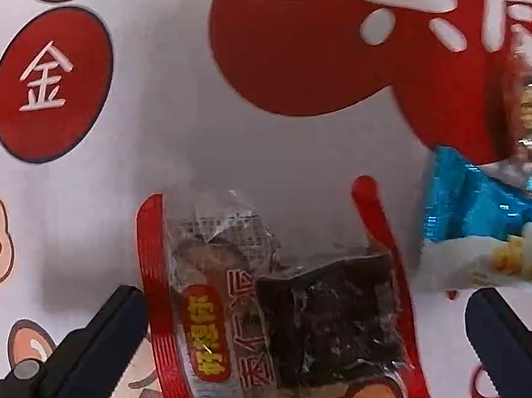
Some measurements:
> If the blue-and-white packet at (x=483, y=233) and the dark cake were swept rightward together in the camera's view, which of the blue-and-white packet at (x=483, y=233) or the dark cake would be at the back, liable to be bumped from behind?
The dark cake
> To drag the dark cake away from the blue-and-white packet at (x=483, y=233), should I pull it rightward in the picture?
No
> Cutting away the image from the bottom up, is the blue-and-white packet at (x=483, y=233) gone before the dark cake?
No
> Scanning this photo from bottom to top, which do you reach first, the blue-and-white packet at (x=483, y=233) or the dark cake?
The dark cake
